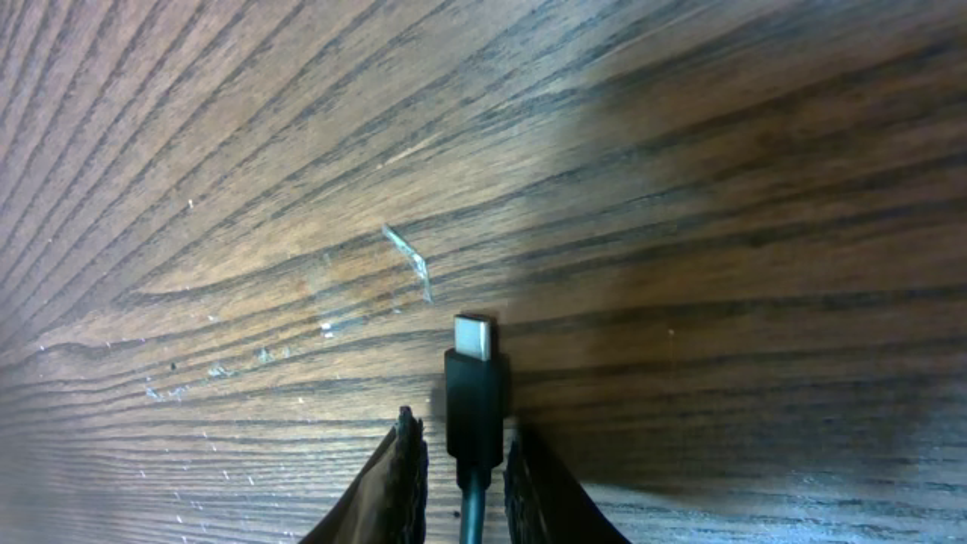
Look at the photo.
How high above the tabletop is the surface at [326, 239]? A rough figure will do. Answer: roughly 0 cm
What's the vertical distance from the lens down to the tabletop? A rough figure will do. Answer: roughly 7 cm
